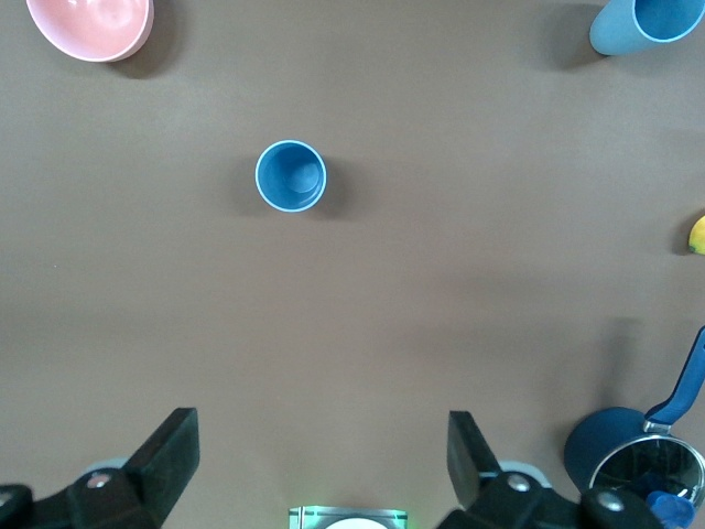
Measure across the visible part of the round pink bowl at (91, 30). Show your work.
Physical size ≈ 12.2 cm
Edges: (41, 30), (149, 30)
Size in the image = 149 − 41 = 108 px
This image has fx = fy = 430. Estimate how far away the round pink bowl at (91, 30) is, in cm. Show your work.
Depth = focal length × physical size ÷ size in the image = 430 × 12.2 ÷ 108 = 48.6 cm
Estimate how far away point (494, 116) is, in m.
0.559
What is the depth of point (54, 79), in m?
0.541
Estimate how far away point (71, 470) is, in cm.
67.8
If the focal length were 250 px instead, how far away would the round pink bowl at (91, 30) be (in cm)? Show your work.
Depth = focal length × physical size ÷ size in the image = 250 × 12.2 ÷ 108 = 28.2 cm
